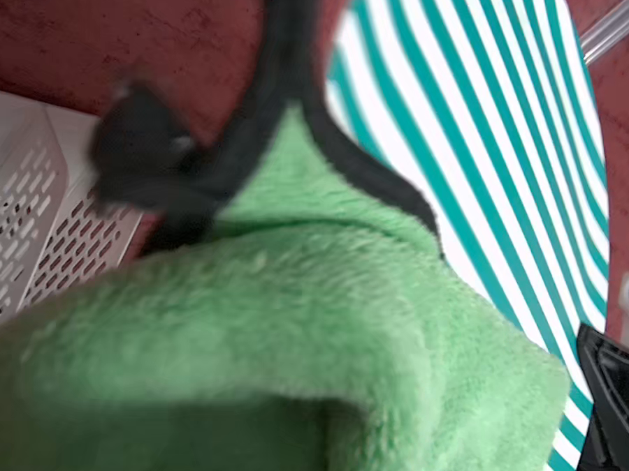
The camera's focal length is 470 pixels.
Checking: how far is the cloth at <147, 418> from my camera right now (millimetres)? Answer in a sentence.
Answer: The cloth at <147, 418> appears at a camera distance of 77 mm.
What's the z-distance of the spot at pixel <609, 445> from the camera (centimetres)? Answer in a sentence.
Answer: In camera coordinates, the spot at pixel <609, 445> has a depth of 25.8 cm.
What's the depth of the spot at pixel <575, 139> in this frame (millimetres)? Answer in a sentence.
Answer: The distance between the lens and the spot at pixel <575, 139> is 236 mm.
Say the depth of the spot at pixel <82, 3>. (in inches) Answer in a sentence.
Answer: The spot at pixel <82, 3> lies at roughly 15.4 in from the camera.
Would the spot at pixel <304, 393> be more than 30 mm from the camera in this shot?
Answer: yes
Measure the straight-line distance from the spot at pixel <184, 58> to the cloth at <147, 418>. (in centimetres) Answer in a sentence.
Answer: In the real scene, the spot at pixel <184, 58> and the cloth at <147, 418> are separated by 44.5 cm, point to point.
